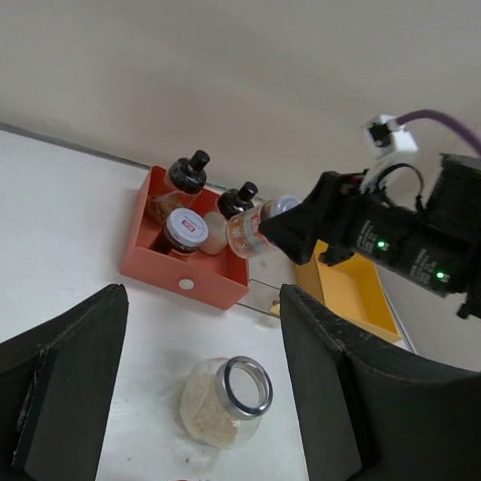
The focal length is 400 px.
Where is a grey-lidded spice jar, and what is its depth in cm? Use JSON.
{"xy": [227, 396], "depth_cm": 41.6}
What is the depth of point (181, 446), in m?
0.464
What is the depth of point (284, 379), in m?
0.609
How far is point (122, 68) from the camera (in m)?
0.598
